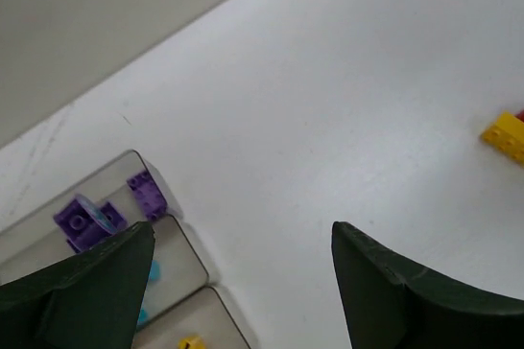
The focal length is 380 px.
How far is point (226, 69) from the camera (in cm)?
45.6
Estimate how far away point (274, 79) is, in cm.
44.7
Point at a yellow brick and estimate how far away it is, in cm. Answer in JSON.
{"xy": [511, 135], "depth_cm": 37.3}
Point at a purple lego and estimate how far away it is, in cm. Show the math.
Location: (150, 197)
Endpoints: (136, 175), (160, 217)
Size in pixels = √((160 − 136)² + (217 − 175)²) = 48 px
True size ≈ 5.5 cm
Depth = focal length × true size / size in pixels = 380 × 5.5 / 48 = 43.5 cm
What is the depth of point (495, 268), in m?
0.373
